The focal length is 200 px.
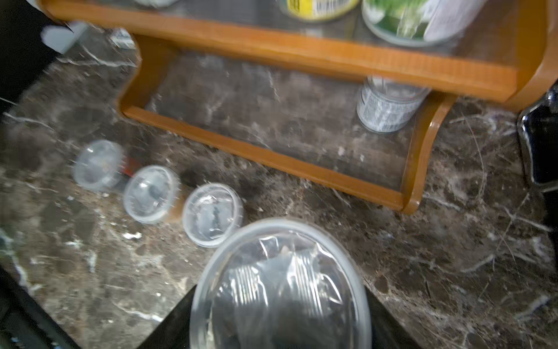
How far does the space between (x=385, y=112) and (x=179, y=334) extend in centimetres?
26.9

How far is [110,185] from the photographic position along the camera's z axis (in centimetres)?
26.8

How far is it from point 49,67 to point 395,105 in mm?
759

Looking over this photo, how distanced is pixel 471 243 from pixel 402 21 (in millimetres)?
244

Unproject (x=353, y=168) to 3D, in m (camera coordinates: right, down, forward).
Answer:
(0.111, -0.015, 0.281)

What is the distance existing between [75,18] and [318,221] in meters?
0.38

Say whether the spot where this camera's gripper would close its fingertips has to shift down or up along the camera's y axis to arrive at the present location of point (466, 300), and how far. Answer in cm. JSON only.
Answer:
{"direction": "down", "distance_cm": 7.4}

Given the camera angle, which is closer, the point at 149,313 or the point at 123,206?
the point at 149,313

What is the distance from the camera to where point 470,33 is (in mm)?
143

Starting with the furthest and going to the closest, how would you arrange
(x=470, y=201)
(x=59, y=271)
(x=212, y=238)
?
1. (x=59, y=271)
2. (x=470, y=201)
3. (x=212, y=238)

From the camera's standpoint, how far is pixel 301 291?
3.09 inches

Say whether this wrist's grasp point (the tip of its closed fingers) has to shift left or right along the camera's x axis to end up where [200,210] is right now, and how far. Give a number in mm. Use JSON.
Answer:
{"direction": "left", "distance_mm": 91}

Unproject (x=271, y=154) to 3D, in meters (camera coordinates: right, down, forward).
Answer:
(-0.007, -0.033, 0.283)

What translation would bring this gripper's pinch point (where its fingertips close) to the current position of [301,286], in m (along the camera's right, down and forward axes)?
(0.010, -0.010, -0.017)

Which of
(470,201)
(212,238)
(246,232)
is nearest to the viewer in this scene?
(246,232)

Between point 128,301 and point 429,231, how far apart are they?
1.335ft

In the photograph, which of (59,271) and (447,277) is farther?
(59,271)

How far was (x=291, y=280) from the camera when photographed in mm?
80

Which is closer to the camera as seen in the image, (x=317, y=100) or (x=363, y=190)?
(x=363, y=190)

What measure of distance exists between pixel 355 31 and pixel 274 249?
0.569ft

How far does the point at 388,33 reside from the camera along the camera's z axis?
14.5 centimetres

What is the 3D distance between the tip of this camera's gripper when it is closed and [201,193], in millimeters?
171

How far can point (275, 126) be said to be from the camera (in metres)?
0.32

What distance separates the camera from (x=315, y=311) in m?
0.08

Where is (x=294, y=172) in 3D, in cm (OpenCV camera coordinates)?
(2.5, -0.8, 27.1)

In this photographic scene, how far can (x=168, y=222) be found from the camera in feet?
0.85

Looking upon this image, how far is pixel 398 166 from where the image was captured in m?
0.27
